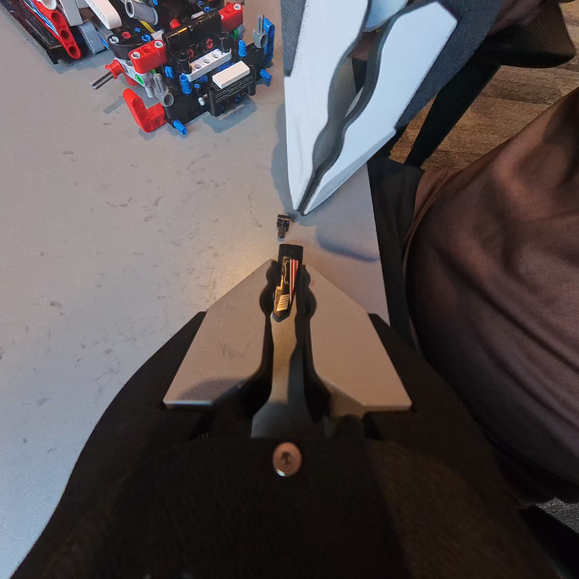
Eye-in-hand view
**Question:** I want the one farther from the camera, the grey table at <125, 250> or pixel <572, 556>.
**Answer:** Depth comparison of the grey table at <125, 250> and pixel <572, 556>: the farther is pixel <572, 556>.

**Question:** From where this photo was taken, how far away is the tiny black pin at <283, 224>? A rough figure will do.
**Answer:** The depth of the tiny black pin at <283, 224> is 156 millimeters.

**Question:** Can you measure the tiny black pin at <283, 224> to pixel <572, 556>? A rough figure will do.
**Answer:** The 3D distance between the tiny black pin at <283, 224> and pixel <572, 556> comes to 427 millimeters.

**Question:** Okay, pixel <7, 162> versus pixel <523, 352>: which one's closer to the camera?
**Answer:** The nearer to the camera, of pixel <7, 162> and pixel <523, 352>, is pixel <7, 162>.

